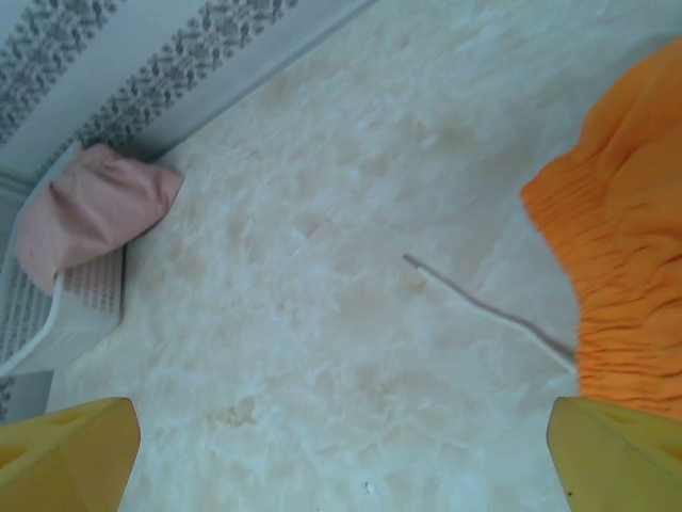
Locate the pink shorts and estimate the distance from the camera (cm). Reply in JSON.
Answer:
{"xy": [91, 213], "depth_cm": 57.2}

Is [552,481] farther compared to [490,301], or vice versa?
[490,301]

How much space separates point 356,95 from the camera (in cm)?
44.4

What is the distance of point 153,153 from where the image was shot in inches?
29.43

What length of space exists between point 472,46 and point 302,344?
30.7 centimetres

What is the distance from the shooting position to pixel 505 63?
0.341 meters

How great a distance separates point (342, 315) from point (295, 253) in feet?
0.312

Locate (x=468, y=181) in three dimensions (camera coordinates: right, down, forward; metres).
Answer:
(0.100, -0.062, 0.330)

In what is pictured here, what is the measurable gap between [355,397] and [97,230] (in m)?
0.447

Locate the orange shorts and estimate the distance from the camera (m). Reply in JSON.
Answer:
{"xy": [639, 267], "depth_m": 0.179}

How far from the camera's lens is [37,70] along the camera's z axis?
59.3 centimetres

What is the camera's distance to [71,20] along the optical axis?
525mm

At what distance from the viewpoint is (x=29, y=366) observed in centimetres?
60.4

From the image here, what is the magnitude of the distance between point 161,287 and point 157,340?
7.6 cm

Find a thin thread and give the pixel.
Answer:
[485,309]

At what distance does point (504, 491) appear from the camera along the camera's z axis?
0.251 meters

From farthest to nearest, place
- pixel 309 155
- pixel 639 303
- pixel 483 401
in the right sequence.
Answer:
pixel 309 155, pixel 483 401, pixel 639 303

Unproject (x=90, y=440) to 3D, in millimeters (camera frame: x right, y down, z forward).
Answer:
(-46, 33, 77)

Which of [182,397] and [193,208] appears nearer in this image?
[182,397]

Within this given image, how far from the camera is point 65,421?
0.078m
